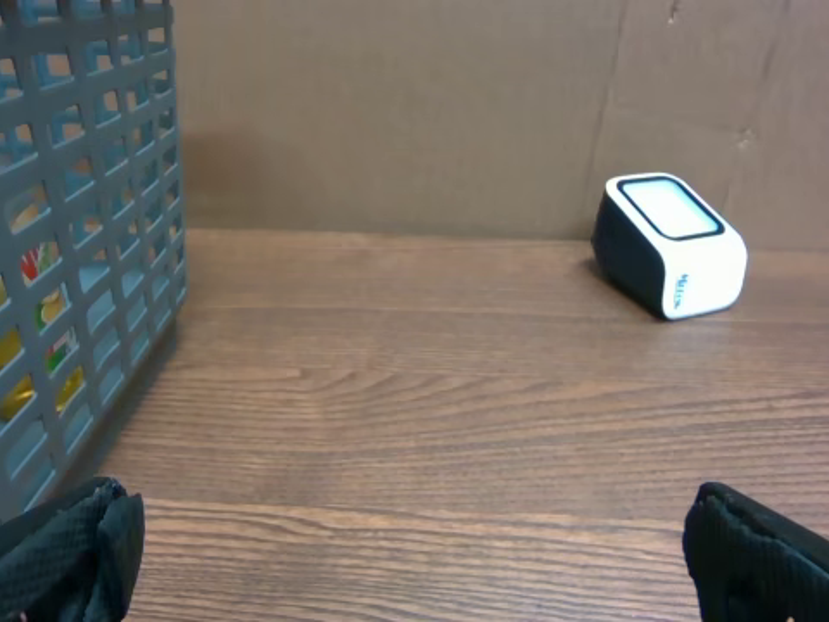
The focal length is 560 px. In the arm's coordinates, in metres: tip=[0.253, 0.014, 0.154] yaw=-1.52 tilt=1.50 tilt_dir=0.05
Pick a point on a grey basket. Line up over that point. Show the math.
Grey basket: pixel (92, 139)
Going straight down, the gripper lands: below the picture
Gap right in the picture: about -0.141 m
Gap up in the picture: about 0.196 m
Picture right, in the arm's axes = (cos(yaw), sin(yaw)) = (cos(-1.52), sin(-1.52)) = (0.051, -0.999)
Picture up, in the arm's axes = (-sin(yaw), cos(yaw)) = (0.999, 0.051)
Move = gap right * picture right + gap up * picture up = -0.141 * (0.051, -0.999) + 0.196 * (0.999, 0.051) = (0.189, 0.151) m
Goal = tip + move = (0.253, 0.014) + (0.189, 0.151) = (0.442, 0.165) m
Distance to move = sqrt(0.189^2 + 0.151^2) = 0.242 m
Lined up already (within 0.02 m)? 0.242 >= 0.02, so no
